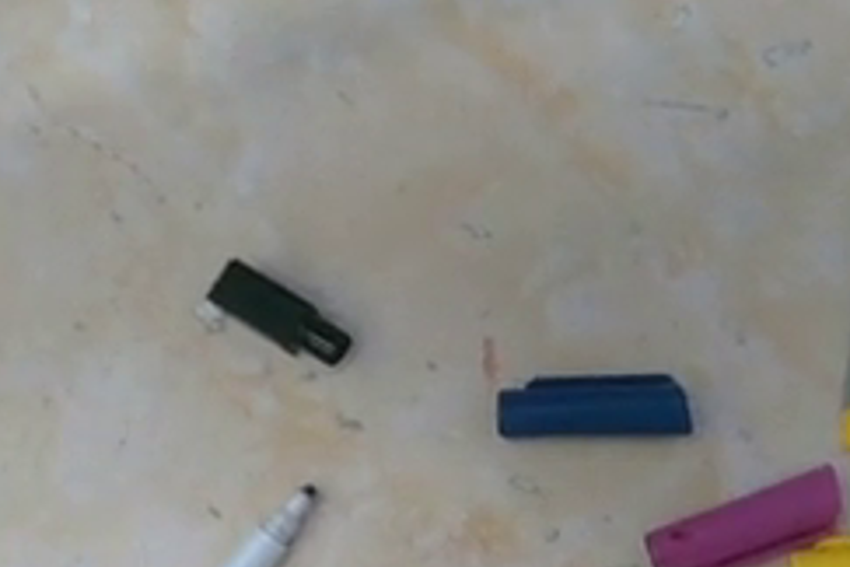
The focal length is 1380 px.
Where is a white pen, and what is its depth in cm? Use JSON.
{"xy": [257, 561], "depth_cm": 31.2}
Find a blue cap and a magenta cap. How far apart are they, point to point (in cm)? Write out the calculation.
Blue cap: pixel (645, 404), depth ≈ 29.6 cm
Magenta cap: pixel (792, 512), depth ≈ 28.7 cm
Offset across the image ≈ 3.7 cm
Depth offset = 29.6 − 28.7 = 0.9 cm
Straight-line distance = √(offset across the image² + depth offset²) = √(3.7² + 0.9²) = 3.8 cm
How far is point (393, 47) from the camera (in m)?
0.332
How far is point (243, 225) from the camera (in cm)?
33.2
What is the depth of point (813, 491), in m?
0.286
